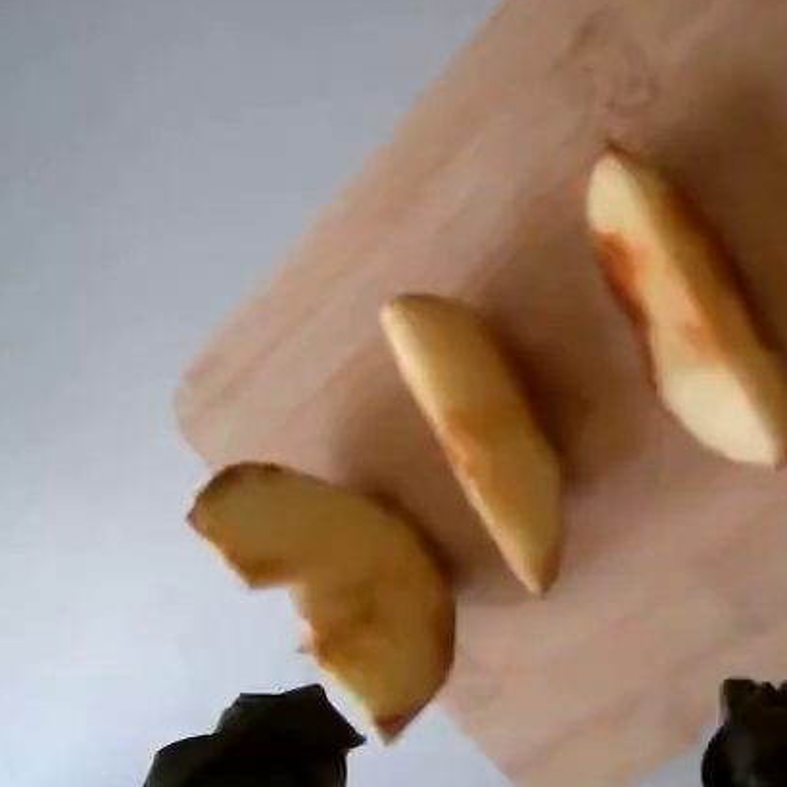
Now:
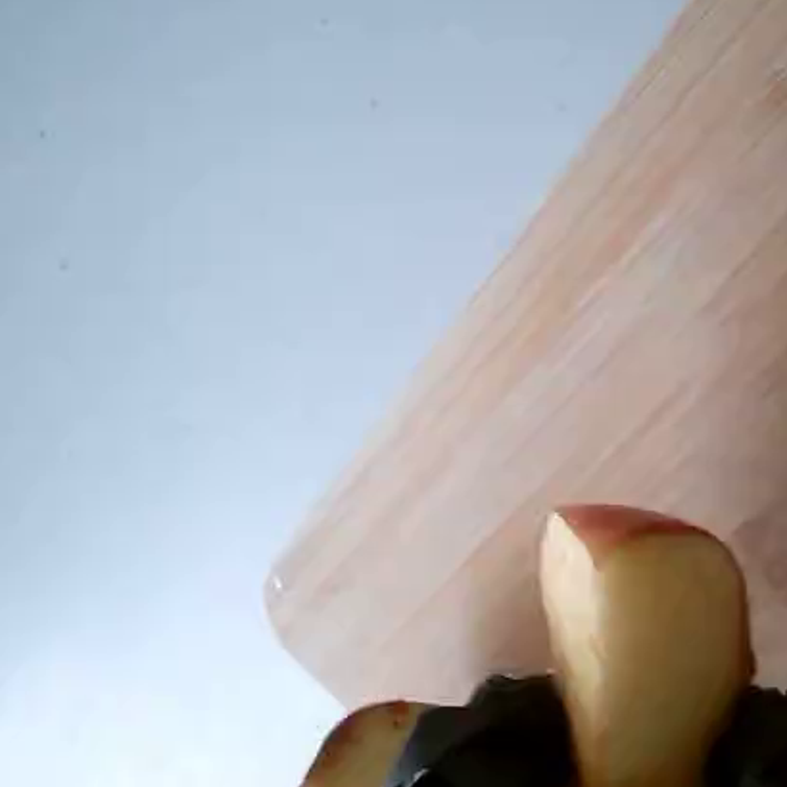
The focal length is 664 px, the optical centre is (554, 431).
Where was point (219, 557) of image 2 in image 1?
[139, 445]
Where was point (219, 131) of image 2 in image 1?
[181, 94]
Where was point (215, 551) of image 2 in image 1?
[136, 440]
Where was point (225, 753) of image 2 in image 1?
[124, 620]
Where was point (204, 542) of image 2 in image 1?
[127, 431]
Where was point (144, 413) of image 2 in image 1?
[87, 316]
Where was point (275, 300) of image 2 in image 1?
[212, 234]
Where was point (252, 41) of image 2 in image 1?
[216, 30]
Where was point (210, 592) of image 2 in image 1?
[127, 475]
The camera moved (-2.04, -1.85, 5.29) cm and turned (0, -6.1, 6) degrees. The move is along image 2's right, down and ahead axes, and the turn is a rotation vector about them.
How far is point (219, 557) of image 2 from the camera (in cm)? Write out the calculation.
Match in image 1: (139, 445)
Lens distortion: small
Without the rotation = (139, 445) rotated by (0, 6.1, -6) degrees = (235, 481)
Disparity in y = 481 - 557 = -76 px
Pixels from centre = 481 - 431 = 50 px
Depth = (focal length * move down - pixels from centre * move ahead) / disparity = (664 * (-1.85) - 50 * 5.29) / (-76) = (-1228.4 - 264.5) / (-76) = -1492.9 / (-76) = 19.6 cm
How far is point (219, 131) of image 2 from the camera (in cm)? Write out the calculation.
Match in image 1: (181, 94)
Lens distortion: small
Without the rotation = (181, 94) rotated by (0, 6.1, -6) degrees = (238, 147)
Disparity in x = 238 - 219 = 19 px
Pixels from centre = 238 - 554 = -316 px
Depth = (focal length * move right - pixels from centre * move ahead) / disparity = (664 * (-2.04) - (-316) * 5.29) / 19 = (-1354.56 - (-1671.64)) / 19 = 317.08 / 19 = 16.7 cm
